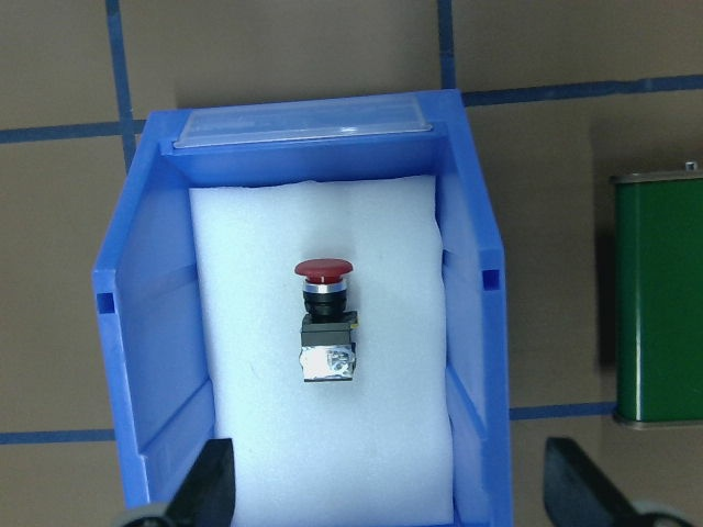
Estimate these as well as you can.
the red-capped button from gripper fingertips: 0.179 m.
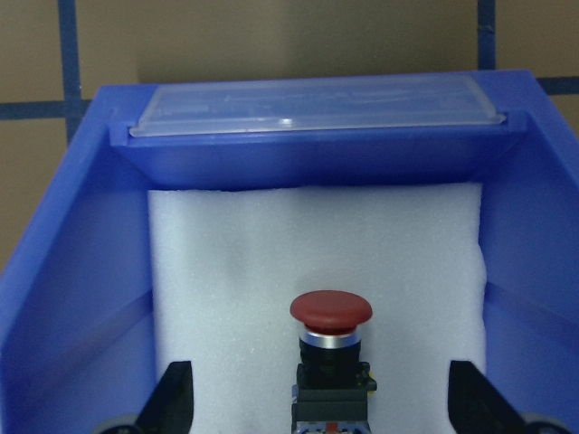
the red-capped button from gripper fingertips: 0.038 m.
